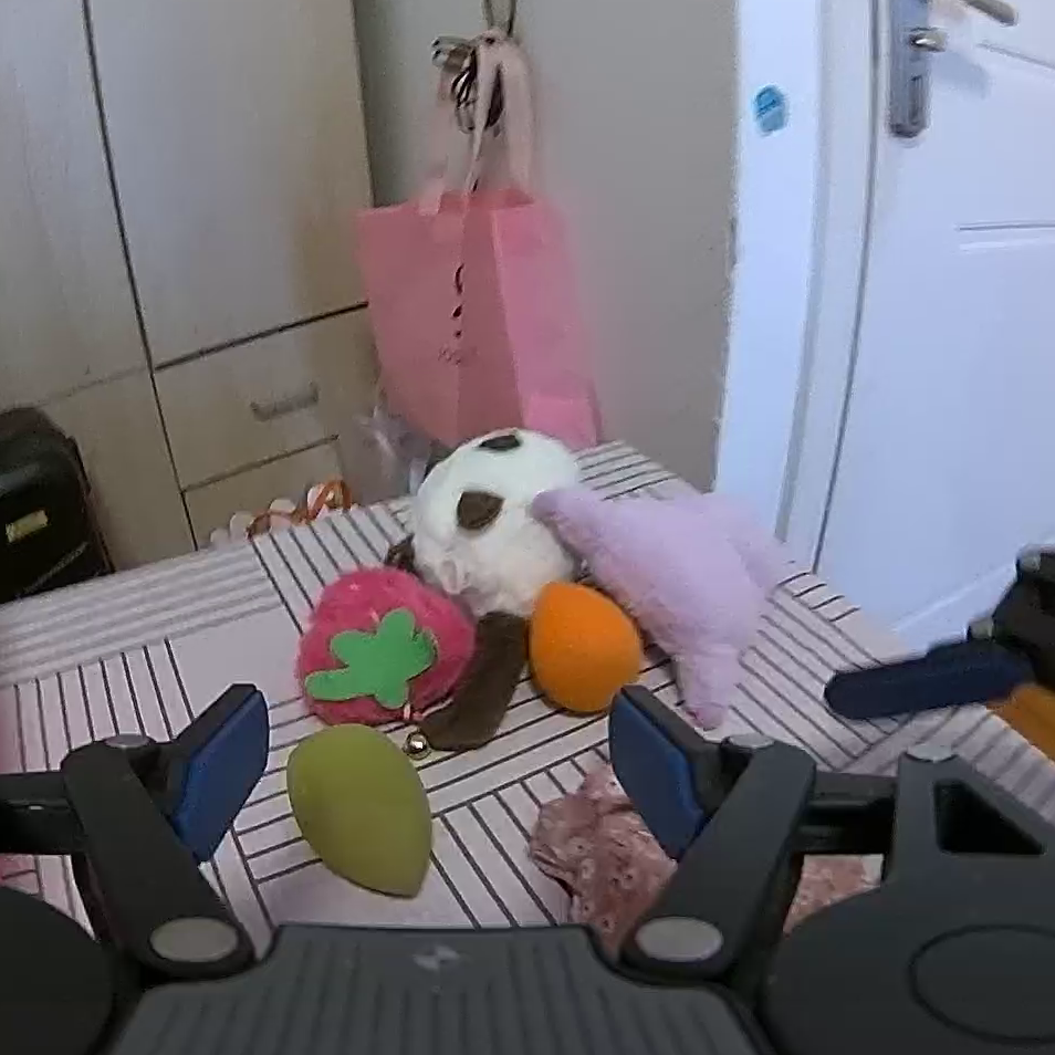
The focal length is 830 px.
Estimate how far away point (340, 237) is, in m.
1.085
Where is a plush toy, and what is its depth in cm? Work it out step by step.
Position in the image: (583, 641)
Opposite edges: (585, 586), (585, 713)
Span in the image = 713 - 586 = 127 px
Actual span: about 4.6 cm
Distance = focal length * actual span / span in the image = 830 * 4.6 / 127 = 30.1 cm
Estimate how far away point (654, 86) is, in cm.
56.3
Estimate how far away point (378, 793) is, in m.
0.230
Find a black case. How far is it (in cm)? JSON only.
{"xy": [6, 526], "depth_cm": 77.3}
